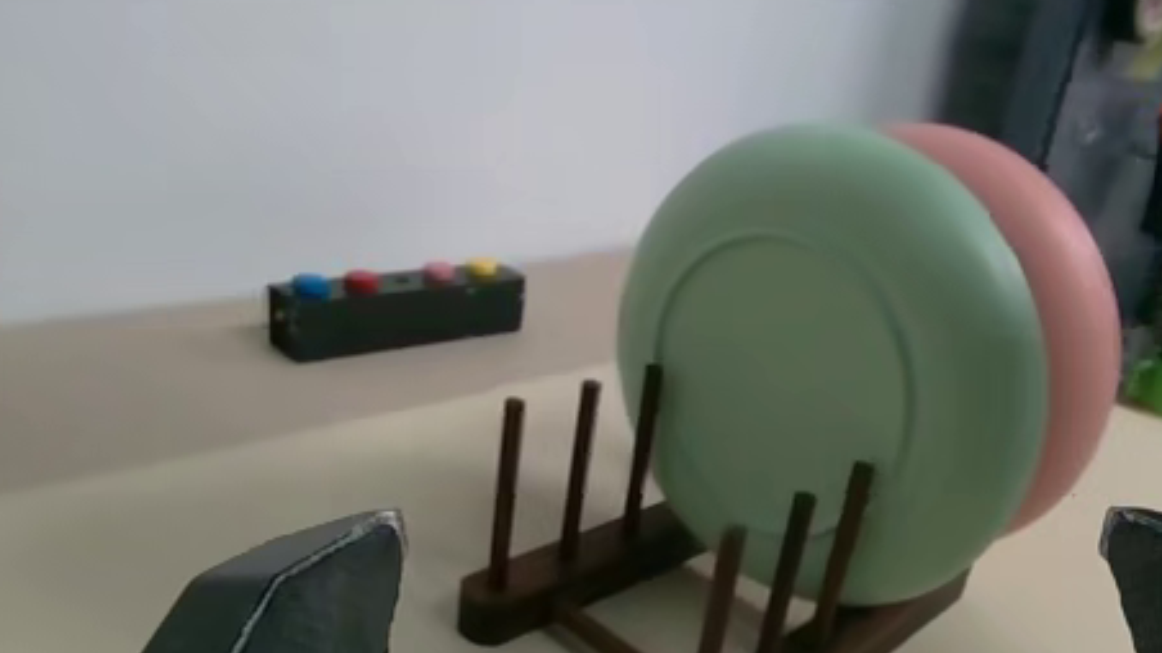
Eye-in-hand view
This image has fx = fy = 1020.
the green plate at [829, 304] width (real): 15.7cm
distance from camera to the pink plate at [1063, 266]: 38.0cm
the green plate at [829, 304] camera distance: 35.6cm
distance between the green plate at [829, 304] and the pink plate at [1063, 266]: 9.7cm
